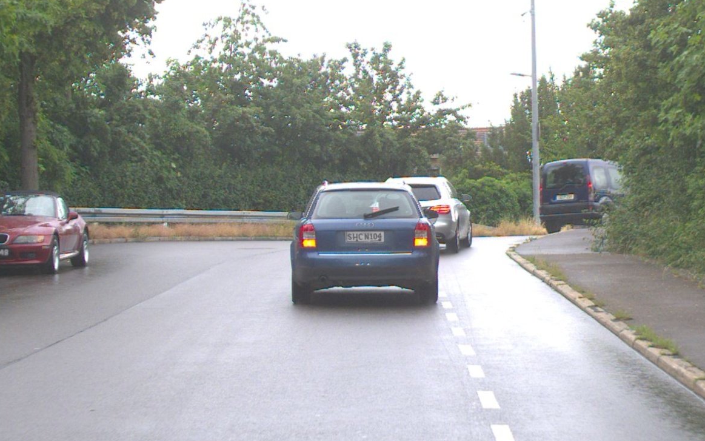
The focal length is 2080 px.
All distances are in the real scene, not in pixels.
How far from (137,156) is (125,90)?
69.8 inches

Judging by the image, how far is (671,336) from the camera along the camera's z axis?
18499 mm

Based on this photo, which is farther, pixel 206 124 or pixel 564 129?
pixel 564 129

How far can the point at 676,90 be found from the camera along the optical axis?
33366 millimetres

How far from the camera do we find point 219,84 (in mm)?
61163

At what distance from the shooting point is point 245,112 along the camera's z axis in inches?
2317

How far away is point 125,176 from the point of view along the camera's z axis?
53885 millimetres

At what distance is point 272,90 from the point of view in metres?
60.3

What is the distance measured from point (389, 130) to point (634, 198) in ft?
71.7

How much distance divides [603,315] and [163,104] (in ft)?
110

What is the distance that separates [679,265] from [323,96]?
30.1 metres

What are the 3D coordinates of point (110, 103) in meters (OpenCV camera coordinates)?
(-6.24, -3.00, 53.59)

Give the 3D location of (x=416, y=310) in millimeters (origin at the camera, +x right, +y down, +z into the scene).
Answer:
(718, 1010, 23456)

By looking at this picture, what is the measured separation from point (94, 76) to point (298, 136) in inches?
429

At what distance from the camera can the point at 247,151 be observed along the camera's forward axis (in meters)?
59.6

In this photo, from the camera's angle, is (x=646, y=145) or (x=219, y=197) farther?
(x=219, y=197)

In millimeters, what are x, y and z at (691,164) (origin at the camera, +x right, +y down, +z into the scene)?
(5605, -925, 34240)

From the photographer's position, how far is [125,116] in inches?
2138

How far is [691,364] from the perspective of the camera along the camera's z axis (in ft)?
53.7

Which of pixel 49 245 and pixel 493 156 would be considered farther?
pixel 493 156

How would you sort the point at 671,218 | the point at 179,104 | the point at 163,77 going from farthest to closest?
the point at 179,104
the point at 163,77
the point at 671,218

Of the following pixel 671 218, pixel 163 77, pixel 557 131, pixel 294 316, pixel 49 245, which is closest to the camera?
pixel 294 316

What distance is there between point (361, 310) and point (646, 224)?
50.9 feet
